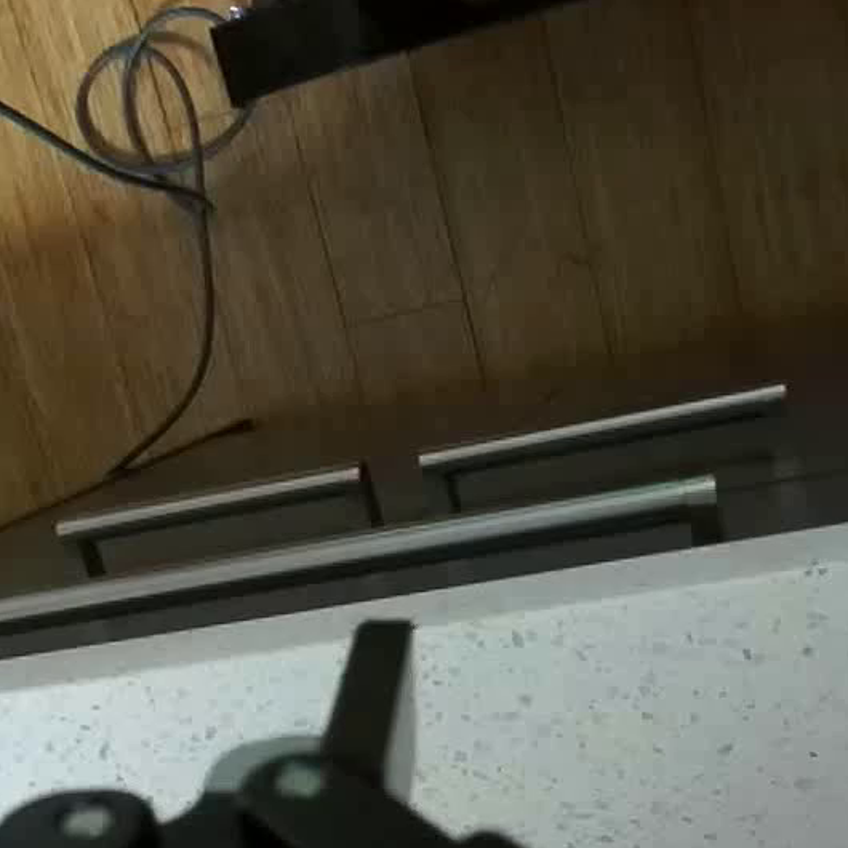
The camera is 30 cm above the counter.
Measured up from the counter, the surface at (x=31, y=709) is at 0 cm.
